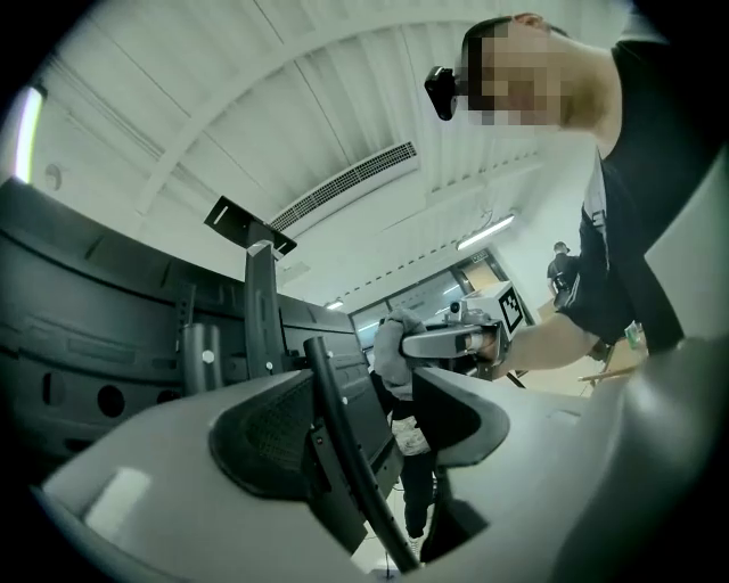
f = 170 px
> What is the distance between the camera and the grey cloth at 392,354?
about 17.6 cm
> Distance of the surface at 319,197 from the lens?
about 124.6 cm
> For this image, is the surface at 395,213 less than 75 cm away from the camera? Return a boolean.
false
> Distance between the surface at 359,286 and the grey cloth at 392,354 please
about 346.0 cm
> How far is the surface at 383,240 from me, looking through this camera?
about 248.6 cm
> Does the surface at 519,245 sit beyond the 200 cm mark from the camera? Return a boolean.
true
